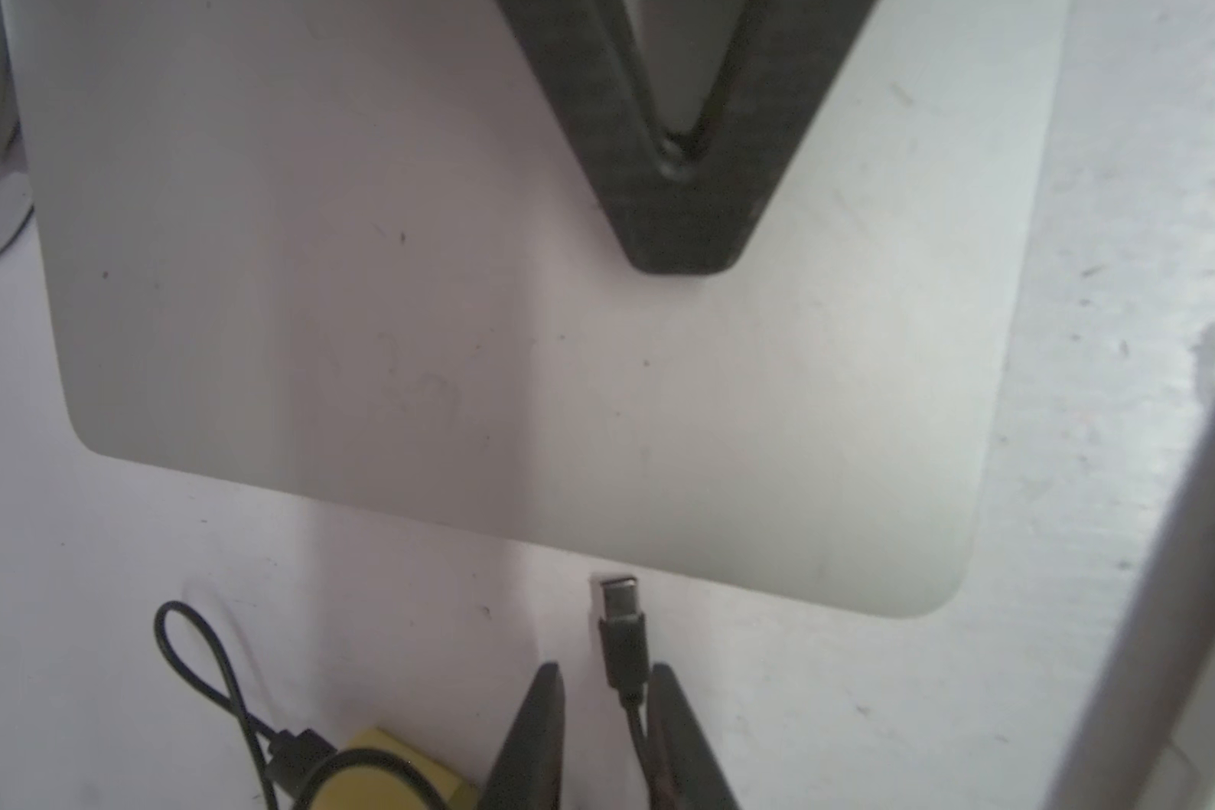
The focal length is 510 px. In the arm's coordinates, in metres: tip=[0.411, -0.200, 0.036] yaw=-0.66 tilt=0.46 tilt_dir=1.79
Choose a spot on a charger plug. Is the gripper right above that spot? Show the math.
Charger plug: pixel (623, 628)
Spot straight below the gripper: (594, 612)
Gap right in the picture ~ 0.007 m
Gap up in the picture ~ 0.001 m
Picture right, in the arm's axes = (cos(yaw), sin(yaw)) = (cos(-0.66), sin(-0.66)) = (0.790, -0.613)
Picture up, in the arm's axes = (-sin(yaw), cos(yaw)) = (0.613, 0.790)
Move = gap right * picture right + gap up * picture up = 0.007 * (0.790, -0.613) + 0.001 * (0.613, 0.790) = (0.006, -0.004) m
New position = tip + move = (0.411, -0.200) + (0.006, -0.004) = (0.417, -0.204) m
Distance to move = sqrt(0.006**2 + (-0.004)**2) = 0.007 m
Lined up (within 0.02 m)? 0.007 < 0.02, so yes
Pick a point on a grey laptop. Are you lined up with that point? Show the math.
Grey laptop: pixel (440, 287)
Spot straight below the gripper: (594, 612)
Gap right in the picture ~ -0.029 m
Gap up in the picture ~ 0.064 m
Picture right, in the arm's axes = (cos(yaw), sin(yaw)) = (cos(-0.66), sin(-0.66)) = (0.790, -0.613)
Picture up, in the arm's axes = (-sin(yaw), cos(yaw)) = (0.613, 0.790)
Move = gap right * picture right + gap up * picture up = -0.029 * (0.790, -0.613) + 0.064 * (0.613, 0.790) = (0.016, 0.068) m
New position = tip + move = (0.411, -0.200) + (0.016, 0.068) = (0.427, -0.132) m
Distance to move = sqrt(0.016**2 + 0.068**2) = 0.070 m
Lined up (within 0.02 m)? 0.070 >= 0.02, so no
